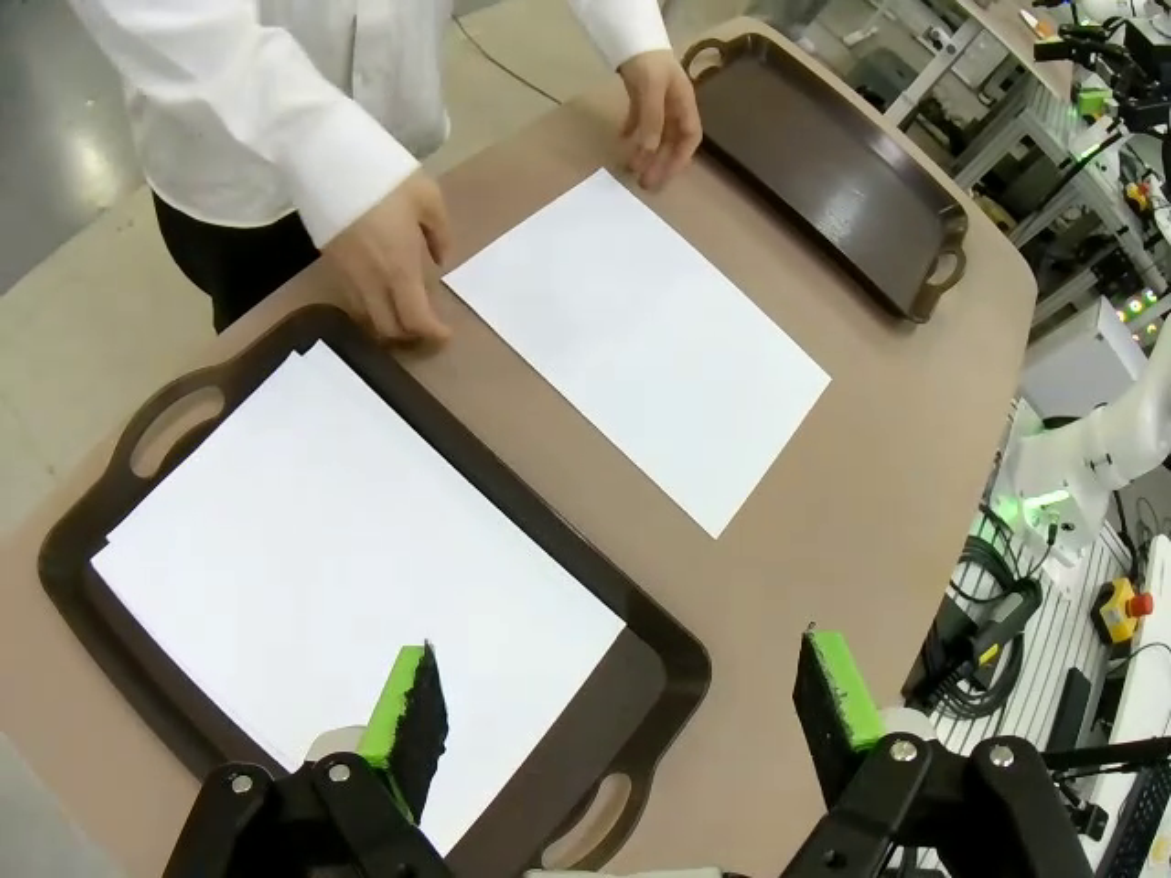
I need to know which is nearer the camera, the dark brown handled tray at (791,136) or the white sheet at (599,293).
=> white sheet
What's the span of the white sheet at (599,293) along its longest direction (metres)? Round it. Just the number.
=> 0.30
